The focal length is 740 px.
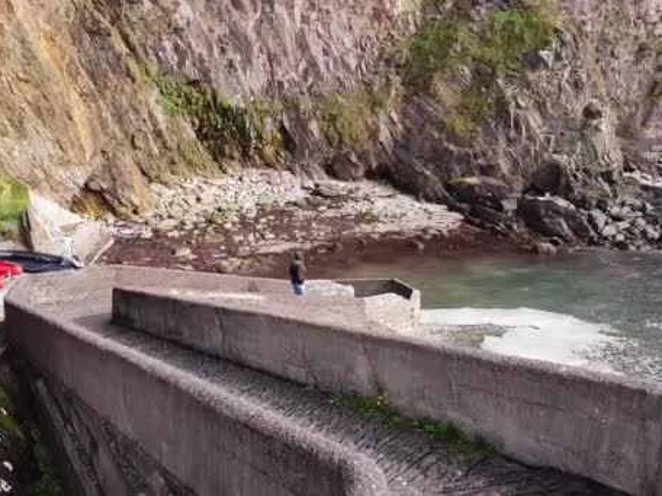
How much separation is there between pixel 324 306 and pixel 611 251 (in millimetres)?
22125

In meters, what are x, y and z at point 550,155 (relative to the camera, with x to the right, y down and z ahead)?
(11.96, -5.02, 40.74)

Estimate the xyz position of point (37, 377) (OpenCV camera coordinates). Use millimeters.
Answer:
(-4490, 1985, 11185)

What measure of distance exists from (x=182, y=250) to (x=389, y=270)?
802 centimetres

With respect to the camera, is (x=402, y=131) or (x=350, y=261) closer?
(x=350, y=261)

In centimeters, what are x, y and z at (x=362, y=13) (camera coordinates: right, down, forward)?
(188, -1420, 4496)

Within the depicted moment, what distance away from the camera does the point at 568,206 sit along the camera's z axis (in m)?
35.4

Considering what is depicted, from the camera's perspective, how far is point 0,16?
27945mm

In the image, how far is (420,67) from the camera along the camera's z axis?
44.2 metres

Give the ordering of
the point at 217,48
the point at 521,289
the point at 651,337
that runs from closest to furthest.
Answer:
the point at 651,337 → the point at 521,289 → the point at 217,48

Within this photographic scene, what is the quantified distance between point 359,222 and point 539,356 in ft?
55.2

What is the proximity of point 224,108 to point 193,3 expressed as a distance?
19.0 ft

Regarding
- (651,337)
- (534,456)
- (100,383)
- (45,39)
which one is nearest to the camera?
(534,456)

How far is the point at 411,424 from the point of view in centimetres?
812

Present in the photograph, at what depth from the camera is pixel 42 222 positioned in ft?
75.0

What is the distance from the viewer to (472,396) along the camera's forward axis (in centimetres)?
755

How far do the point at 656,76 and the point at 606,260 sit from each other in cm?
2483

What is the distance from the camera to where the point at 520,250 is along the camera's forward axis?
32178 mm

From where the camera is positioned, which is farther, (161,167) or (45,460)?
(161,167)

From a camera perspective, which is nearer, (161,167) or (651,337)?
(651,337)

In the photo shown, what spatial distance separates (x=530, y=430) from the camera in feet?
23.0

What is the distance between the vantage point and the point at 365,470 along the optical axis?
4990mm

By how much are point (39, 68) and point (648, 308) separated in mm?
24165
